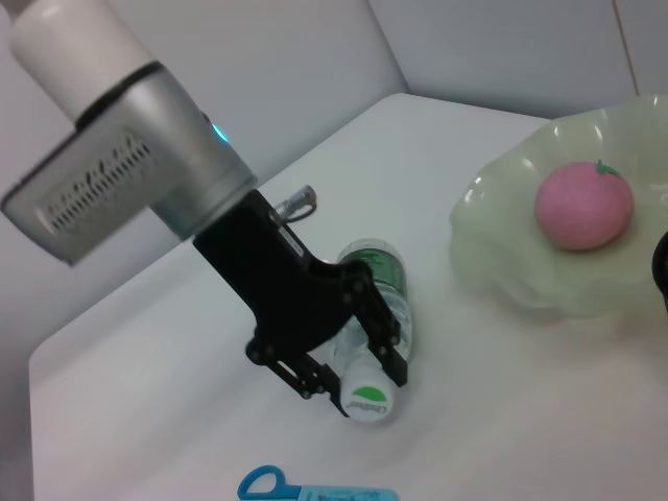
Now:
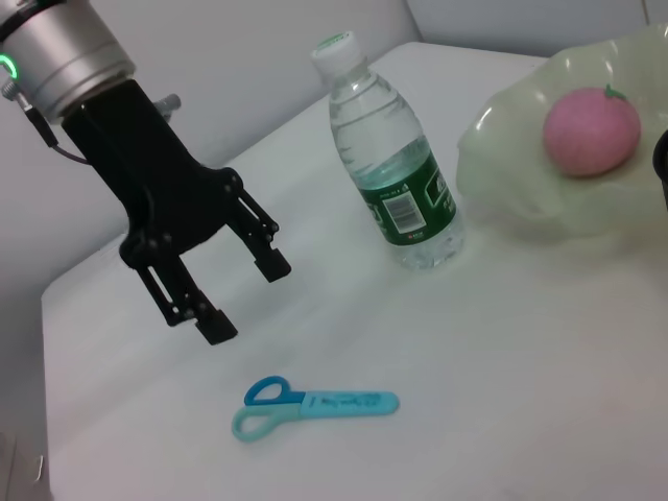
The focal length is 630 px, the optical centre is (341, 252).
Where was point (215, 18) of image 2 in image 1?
[203, 76]
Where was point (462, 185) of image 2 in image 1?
[456, 264]
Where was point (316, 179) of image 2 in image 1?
[308, 240]
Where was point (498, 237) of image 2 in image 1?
[494, 314]
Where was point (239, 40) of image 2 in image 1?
[227, 97]
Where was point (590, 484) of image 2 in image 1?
out of view
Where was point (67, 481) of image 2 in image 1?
out of view
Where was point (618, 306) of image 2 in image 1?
[619, 399]
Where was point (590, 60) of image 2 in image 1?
[579, 129]
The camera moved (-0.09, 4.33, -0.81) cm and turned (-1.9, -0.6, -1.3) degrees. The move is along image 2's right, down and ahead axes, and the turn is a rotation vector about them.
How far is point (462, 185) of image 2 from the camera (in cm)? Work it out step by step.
Same point in image 1: (456, 264)
Lens distortion: small
Corrected for the turn = (456, 264) rotated by (1.9, 0.6, 1.3) degrees = (463, 246)
Parallax in y = 246 - 185 = 61 px
Pixels from centre = 246 - 252 = -6 px
Depth = (focal length · move down - pixels from centre · move ahead) / parallax = (630 · 4.33 - (-6) · (-0.81)) / 61 = (2727.9 - 4.86) / 61 = 2723.04 / 61 = 44.6 cm
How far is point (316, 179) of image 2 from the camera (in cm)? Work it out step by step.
Same point in image 1: (308, 240)
Lens distortion: small
Corrected for the turn = (308, 240) rotated by (1.9, 0.6, 1.3) degrees = (315, 218)
Parallax in y = 218 - 179 = 39 px
Pixels from centre = 218 - 252 = -34 px
Depth = (focal length · move down - pixels from centre · move ahead) / parallax = (630 · 4.33 - (-34) · (-0.81)) / 39 = (2727.9 - 27.54) / 39 = 2700.36 / 39 = 69.2 cm
